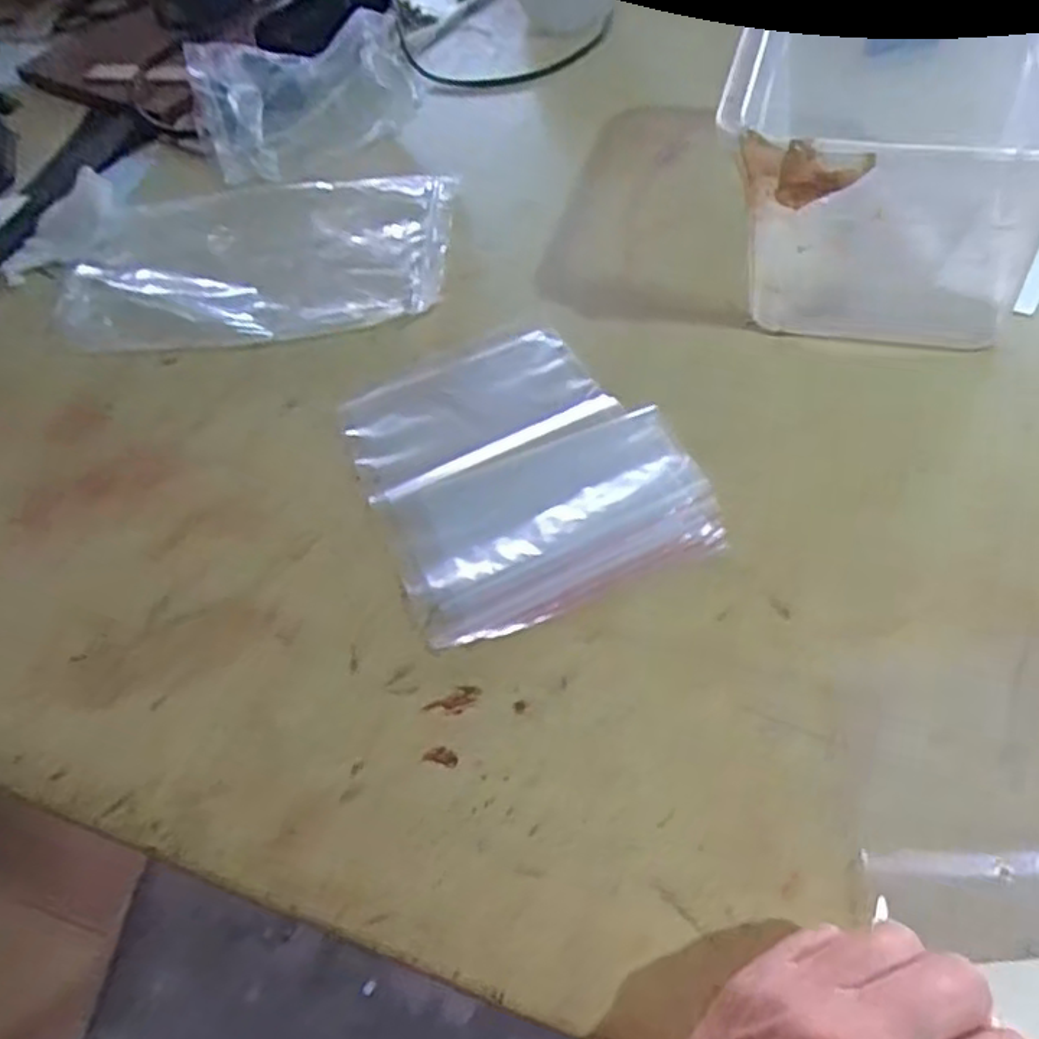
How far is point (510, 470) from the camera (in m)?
0.456
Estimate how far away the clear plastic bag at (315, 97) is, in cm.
68.0
